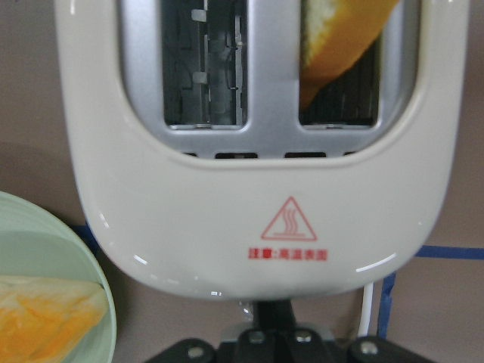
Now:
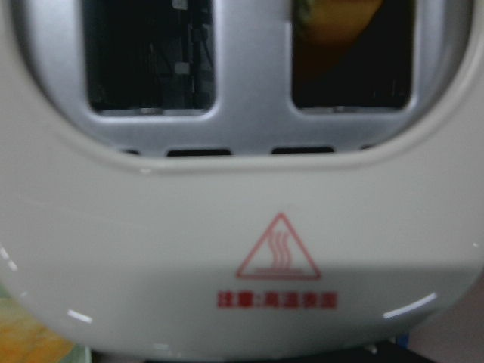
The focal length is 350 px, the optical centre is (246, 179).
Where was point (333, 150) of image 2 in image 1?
[325, 154]
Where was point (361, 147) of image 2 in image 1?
[344, 153]
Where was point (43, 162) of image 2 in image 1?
[135, 160]
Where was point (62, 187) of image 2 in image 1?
[146, 177]
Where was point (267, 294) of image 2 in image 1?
[281, 250]
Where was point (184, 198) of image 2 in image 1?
[227, 185]
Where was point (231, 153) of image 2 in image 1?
[258, 156]
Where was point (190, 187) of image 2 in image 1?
[231, 178]
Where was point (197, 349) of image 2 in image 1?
[232, 289]
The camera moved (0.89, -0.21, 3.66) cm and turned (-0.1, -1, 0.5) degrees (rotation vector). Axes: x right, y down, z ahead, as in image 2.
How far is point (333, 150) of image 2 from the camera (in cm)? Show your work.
In image 1: (325, 154)
Lens distortion: small
With the camera's turn undone = (325, 154) rotated by (0.1, 1, -0.5) degrees = (331, 153)
Disparity in y = 153 − 150 = 3 px, too small to triangulate
Depth by eye ≈ 7.7 cm
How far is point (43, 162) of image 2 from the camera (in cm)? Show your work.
In image 1: (135, 160)
Lens distortion: small
With the camera's turn undone = (135, 160) rotated by (0.1, 1, -0.5) degrees = (142, 160)
Disparity in x = 142 − 43 = 99 px
Pixels from centre = 142 − 246 = -104 px
Depth = (focal length × move right − pixels from centre × move ahead) / disparity = (350 × 0.89 − (-104) × 3.66) / 99 = (311.5 − (-380.64)) / 99 = 692.14 / 99 = 7.0 cm
